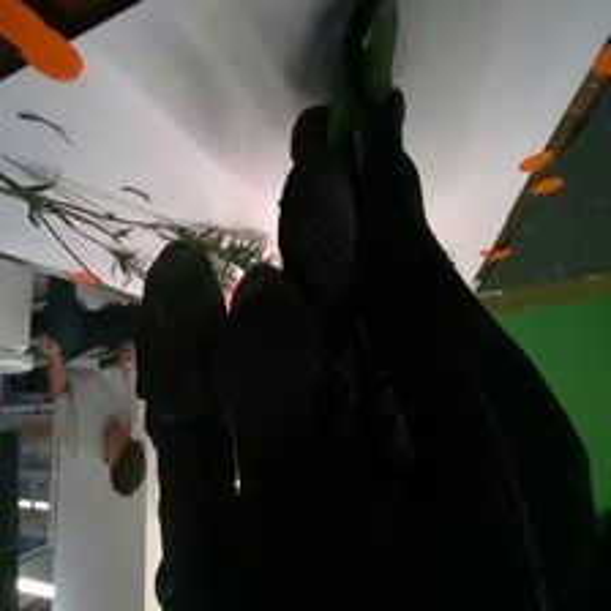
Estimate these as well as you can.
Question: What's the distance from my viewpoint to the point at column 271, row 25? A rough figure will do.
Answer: 9 cm

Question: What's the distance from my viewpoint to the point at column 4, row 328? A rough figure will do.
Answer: 159 cm

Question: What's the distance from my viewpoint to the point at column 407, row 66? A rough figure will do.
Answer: 10 cm

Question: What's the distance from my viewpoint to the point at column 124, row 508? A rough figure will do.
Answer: 271 cm

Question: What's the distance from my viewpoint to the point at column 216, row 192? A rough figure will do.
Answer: 16 cm

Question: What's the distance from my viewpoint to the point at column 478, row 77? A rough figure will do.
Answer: 11 cm

